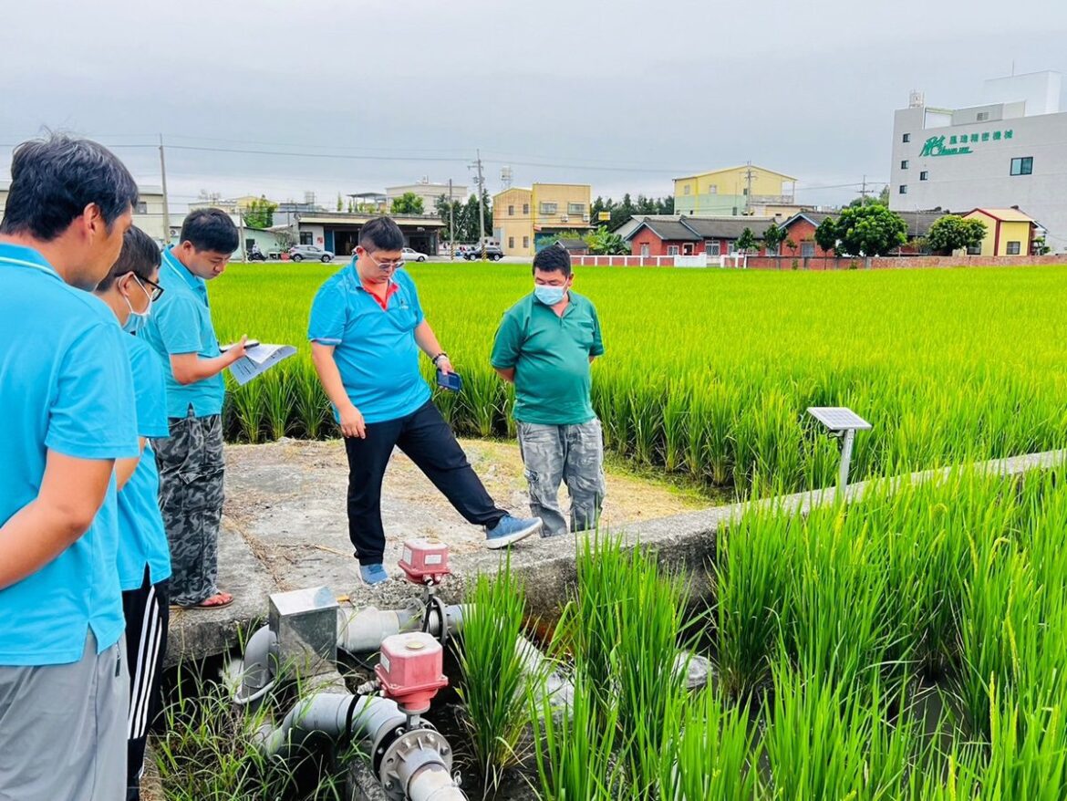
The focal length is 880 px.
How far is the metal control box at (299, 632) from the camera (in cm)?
221.1
